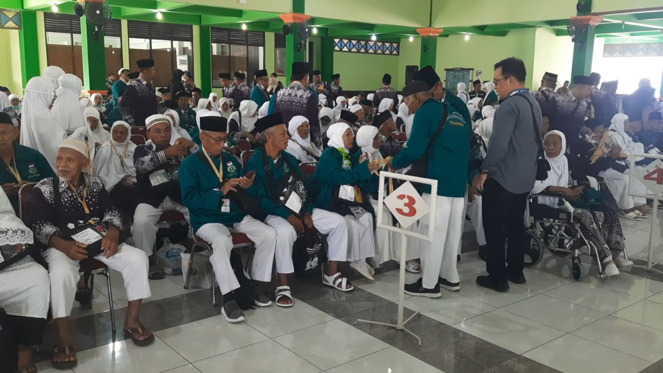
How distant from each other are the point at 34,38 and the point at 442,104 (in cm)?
1381

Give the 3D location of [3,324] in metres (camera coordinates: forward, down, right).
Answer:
(2.55, 0.64, -1.52)

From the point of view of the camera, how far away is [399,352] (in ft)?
10.3

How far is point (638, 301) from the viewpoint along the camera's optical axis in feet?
13.2

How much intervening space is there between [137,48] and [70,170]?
1479 centimetres

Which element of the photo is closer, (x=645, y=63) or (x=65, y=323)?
(x=65, y=323)

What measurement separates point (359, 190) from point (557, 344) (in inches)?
71.1

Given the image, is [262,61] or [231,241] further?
[262,61]

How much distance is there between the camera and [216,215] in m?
3.76

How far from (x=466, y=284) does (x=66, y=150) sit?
298 cm

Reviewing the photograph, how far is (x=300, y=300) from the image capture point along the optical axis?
389 centimetres

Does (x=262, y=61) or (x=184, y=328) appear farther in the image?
(x=262, y=61)

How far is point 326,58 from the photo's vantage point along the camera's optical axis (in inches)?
830

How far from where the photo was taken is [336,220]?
160 inches

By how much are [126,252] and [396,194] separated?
5.24 ft

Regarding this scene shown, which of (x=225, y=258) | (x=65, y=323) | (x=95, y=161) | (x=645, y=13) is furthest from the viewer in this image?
(x=645, y=13)

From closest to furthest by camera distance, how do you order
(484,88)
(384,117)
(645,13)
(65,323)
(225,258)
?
(65,323)
(225,258)
(384,117)
(645,13)
(484,88)

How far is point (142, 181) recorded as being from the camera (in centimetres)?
423

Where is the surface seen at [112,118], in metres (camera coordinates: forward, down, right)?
(6.09, -0.75, -2.42)

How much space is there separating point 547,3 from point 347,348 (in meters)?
11.4

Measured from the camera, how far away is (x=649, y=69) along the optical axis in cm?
2186

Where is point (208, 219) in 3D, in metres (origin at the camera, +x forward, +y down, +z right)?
(3.73, 0.22, -0.84)

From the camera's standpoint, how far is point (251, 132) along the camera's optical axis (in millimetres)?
6816
